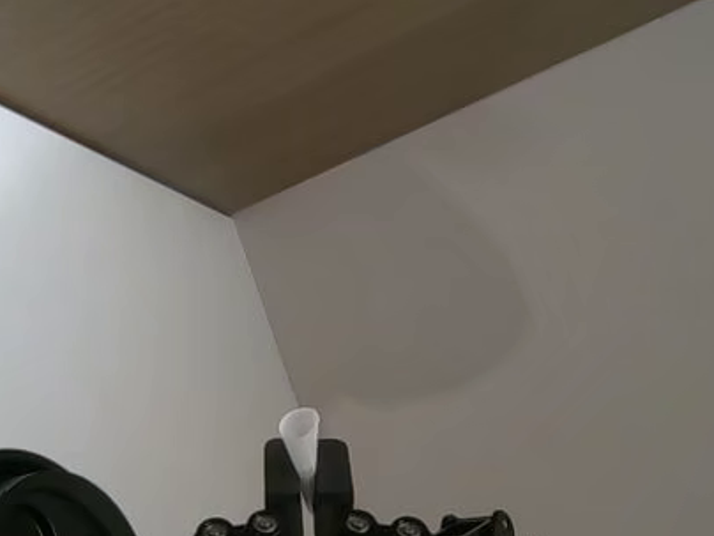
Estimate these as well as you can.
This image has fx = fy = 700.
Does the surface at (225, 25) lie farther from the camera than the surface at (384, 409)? Nope
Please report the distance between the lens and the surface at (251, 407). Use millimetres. The camera sees the surface at (251, 407) at a depth of 641 millimetres.
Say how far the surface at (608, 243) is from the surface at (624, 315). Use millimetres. The estimated distance from the surface at (624, 315) to the surface at (608, 243) is 68 millimetres.
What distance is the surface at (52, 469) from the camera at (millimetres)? The surface at (52, 469) appears at a camera distance of 181 millimetres.
